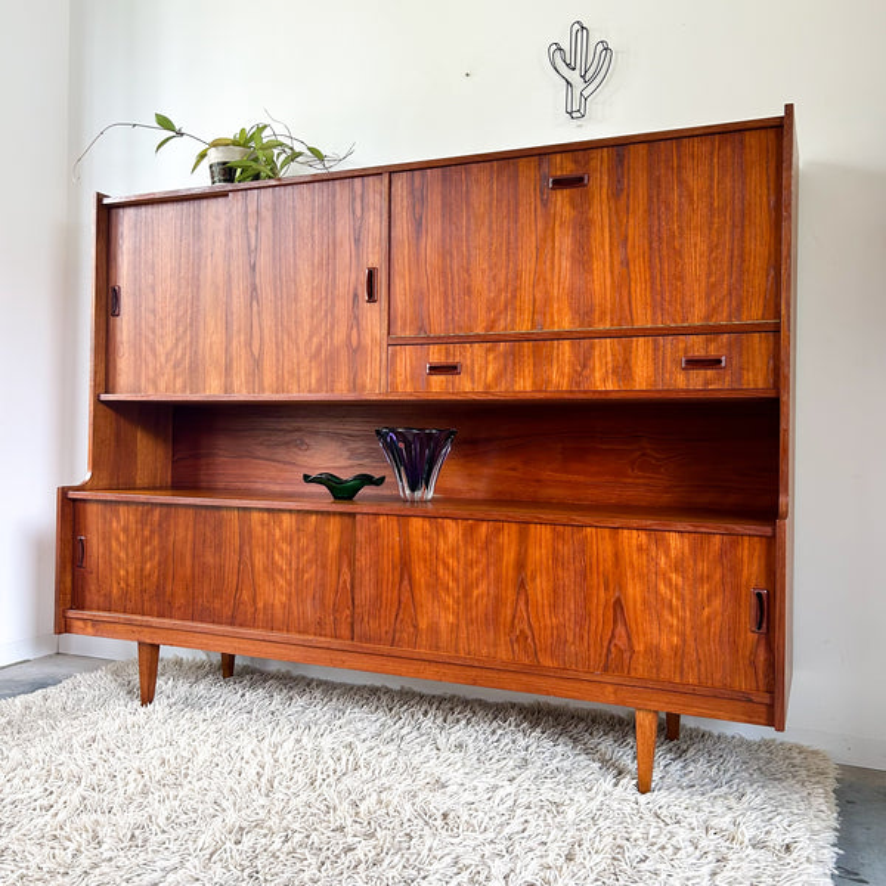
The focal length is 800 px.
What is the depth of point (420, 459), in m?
1.951
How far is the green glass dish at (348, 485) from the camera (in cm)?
192.5
